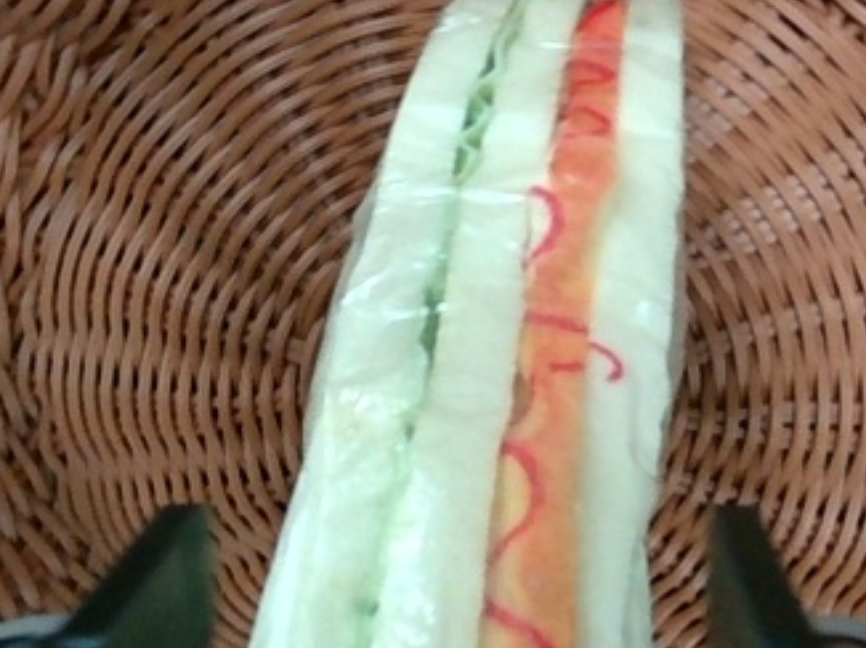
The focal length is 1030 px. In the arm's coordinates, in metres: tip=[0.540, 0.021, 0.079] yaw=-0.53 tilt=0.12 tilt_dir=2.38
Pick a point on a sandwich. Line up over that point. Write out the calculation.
Sandwich: pixel (498, 434)
Spot straight below the gripper: (467, 537)
Gap right in the picture: about 0.009 m
Gap up in the picture: about 0.026 m
Picture right, in the arm's axes = (cos(yaw), sin(yaw)) = (cos(-0.53), sin(-0.53)) = (0.863, -0.506)
Picture up, in the arm's axes = (-sin(yaw), cos(yaw)) = (0.506, 0.863)
Move = gap right * picture right + gap up * picture up = 0.009 * (0.863, -0.506) + 0.026 * (0.506, 0.863) = (0.021, 0.018) m
Target = tip + move = (0.540, 0.021) + (0.021, 0.018) = (0.561, 0.039) m
Distance to move = sqrt(0.021^2 + 0.018^2) = 0.028 m
Lined up already (within 0.02 m)? 0.028 >= 0.02, so no
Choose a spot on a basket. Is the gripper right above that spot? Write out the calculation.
Basket: pixel (6, 168)
Spot straight below the gripper: (467, 537)
Gap right in the picture: about -0.115 m
Gap up in the picture: about 0.053 m
Picture right, in the arm's axes = (cos(yaw), sin(yaw)) = (cos(-0.53), sin(-0.53)) = (0.863, -0.506)
Picture up, in the arm's axes = (-sin(yaw), cos(yaw)) = (0.506, 0.863)
Move = gap right * picture right + gap up * picture up = -0.115 * (0.863, -0.506) + 0.053 * (0.506, 0.863) = (-0.072, 0.104) m
Target = tip + move = (0.540, 0.021) + (-0.072, 0.104) = (0.468, 0.125) m
Distance to move = sqrt((-0.072)^2 + 0.104^2) = 0.126 m
Lined up (within 0.02 m)? 0.126 >= 0.02, so no
